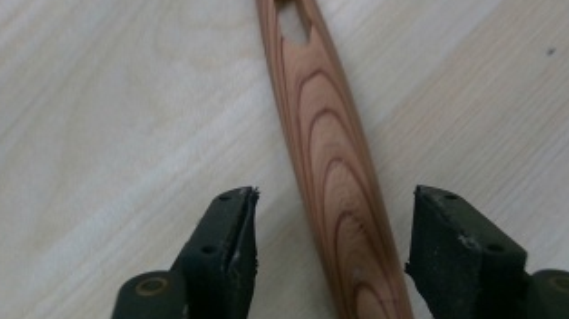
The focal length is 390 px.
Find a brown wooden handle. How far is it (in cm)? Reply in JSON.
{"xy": [314, 100], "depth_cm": 11.8}
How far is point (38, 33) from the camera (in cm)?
13.0
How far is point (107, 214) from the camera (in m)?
0.131
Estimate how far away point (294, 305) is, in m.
0.131
